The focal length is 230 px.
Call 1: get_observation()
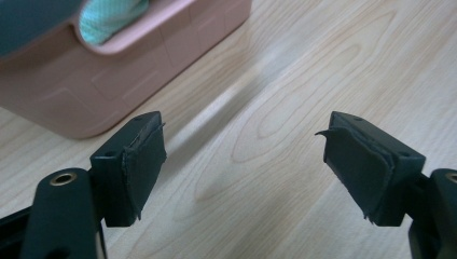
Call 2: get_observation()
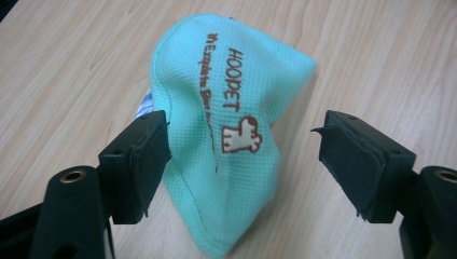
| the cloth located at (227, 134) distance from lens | 14.0 cm |
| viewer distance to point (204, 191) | 16.6 cm |
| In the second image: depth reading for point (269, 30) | 21.4 cm |
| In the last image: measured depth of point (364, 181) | 7.8 cm |
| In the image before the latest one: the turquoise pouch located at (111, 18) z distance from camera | 16.3 cm |
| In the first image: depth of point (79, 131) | 13.8 cm |
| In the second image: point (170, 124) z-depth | 17.1 cm |
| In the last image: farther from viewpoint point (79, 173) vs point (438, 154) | point (438, 154) |
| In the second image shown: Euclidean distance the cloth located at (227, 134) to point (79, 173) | 8.2 cm |
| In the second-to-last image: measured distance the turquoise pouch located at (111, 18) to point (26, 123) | 9.1 cm |
